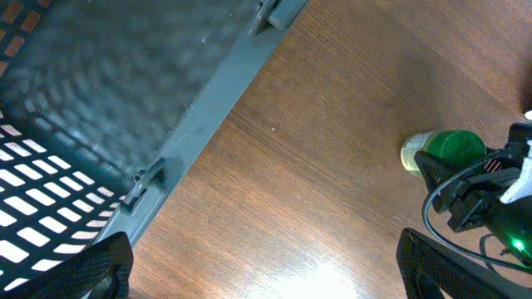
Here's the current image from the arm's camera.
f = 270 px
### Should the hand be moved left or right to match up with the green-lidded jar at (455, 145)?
right

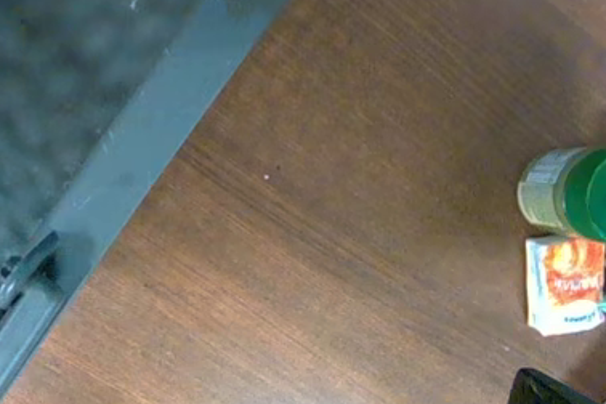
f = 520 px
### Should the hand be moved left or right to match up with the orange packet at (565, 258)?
right

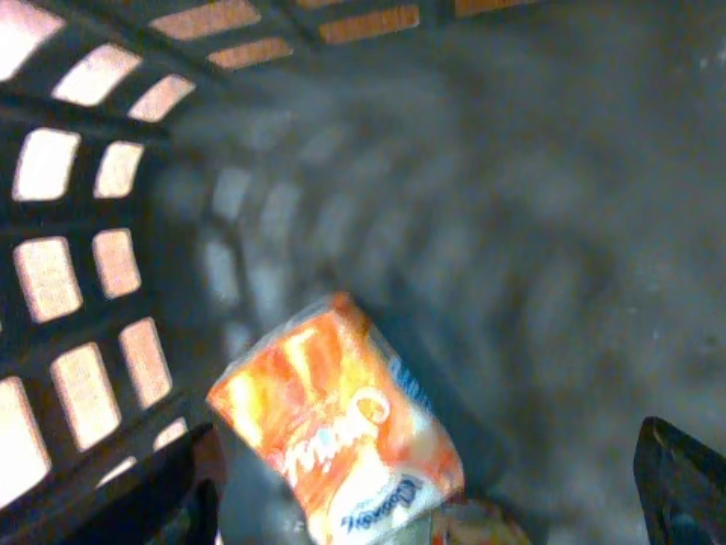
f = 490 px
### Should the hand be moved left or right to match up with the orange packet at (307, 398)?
left

